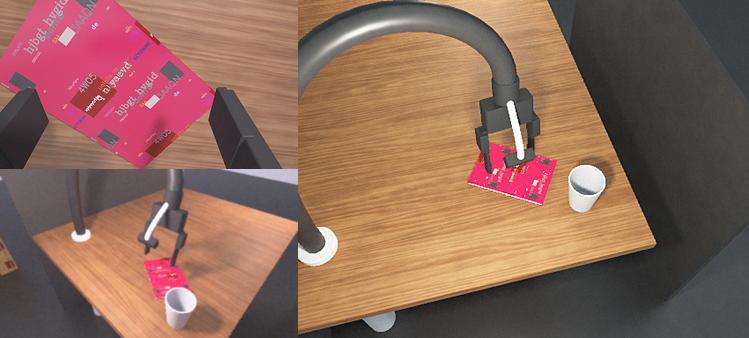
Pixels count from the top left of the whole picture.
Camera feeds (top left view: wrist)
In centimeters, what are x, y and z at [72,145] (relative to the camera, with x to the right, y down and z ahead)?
(-9.6, 7.6, 24.1)

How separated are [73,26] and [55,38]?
2.2 centimetres

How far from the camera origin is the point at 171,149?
0.830 feet

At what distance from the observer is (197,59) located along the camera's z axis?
206 mm

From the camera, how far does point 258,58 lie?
0.687ft

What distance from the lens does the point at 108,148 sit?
0.234m

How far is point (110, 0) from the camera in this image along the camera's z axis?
0.169 meters

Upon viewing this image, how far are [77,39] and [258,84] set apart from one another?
0.202 metres

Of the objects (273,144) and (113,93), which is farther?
(273,144)

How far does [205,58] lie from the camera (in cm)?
20.6

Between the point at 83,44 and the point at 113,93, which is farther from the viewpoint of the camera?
the point at 113,93

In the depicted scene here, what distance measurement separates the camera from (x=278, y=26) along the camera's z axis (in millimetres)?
197

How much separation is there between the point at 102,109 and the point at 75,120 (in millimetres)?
34

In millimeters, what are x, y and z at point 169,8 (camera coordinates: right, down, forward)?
(19, -72, 184)

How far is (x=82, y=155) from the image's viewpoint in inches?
9.77

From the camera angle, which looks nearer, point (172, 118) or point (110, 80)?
point (110, 80)

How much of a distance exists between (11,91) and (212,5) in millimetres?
226
